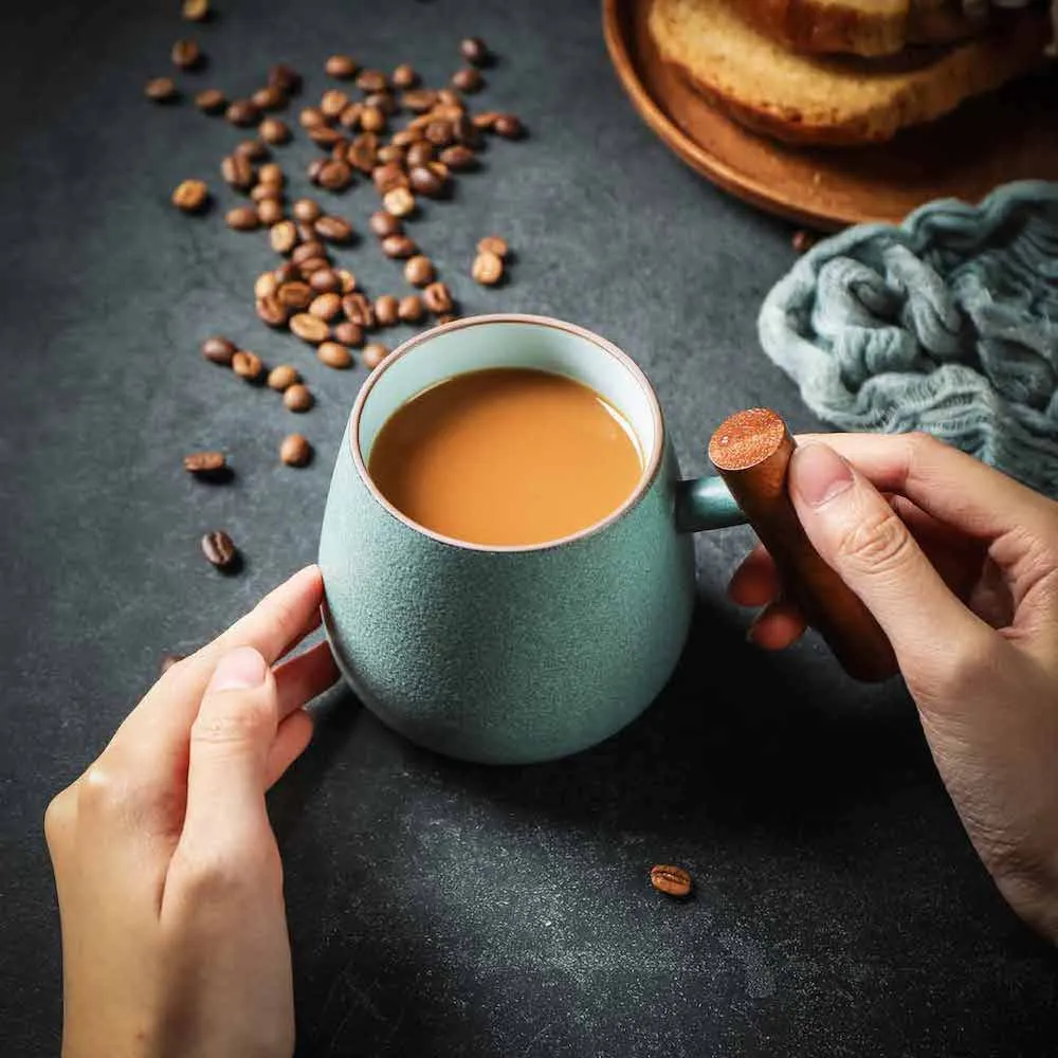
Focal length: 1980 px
Is the gap between the camera and the mug rim smaller than 20 centimetres?
no
Any idea how far the teal ceramic mug at x=513, y=601 is from the mug rim at x=537, y=323? [centimetres] Answer in a sentence.
The distance separating the teal ceramic mug at x=513, y=601 and the mug rim at x=537, y=323 is roughly 8.0 centimetres.
Guess how far the teal ceramic mug at x=513, y=601 is from the lens. [centimetres] Answer in a sentence.
The depth of the teal ceramic mug at x=513, y=601 is 49.4 centimetres.
How do point x=561, y=156 and point x=573, y=863 compare, which is closer to the camera? Answer in a sentence.
In this photo, of point x=561, y=156 and point x=573, y=863, the one closer to the camera is point x=573, y=863.
How far is it from point x=11, y=74 over to point x=561, y=156? [centimetres] Answer in a sentence.
The estimated distance from point x=561, y=156 to point x=11, y=74 is 21.2 centimetres.
How much distance separates the camera from point x=331, y=93? [centimetres] Answer in a sentence.
The camera is separated from point x=331, y=93 by 74.1 centimetres.
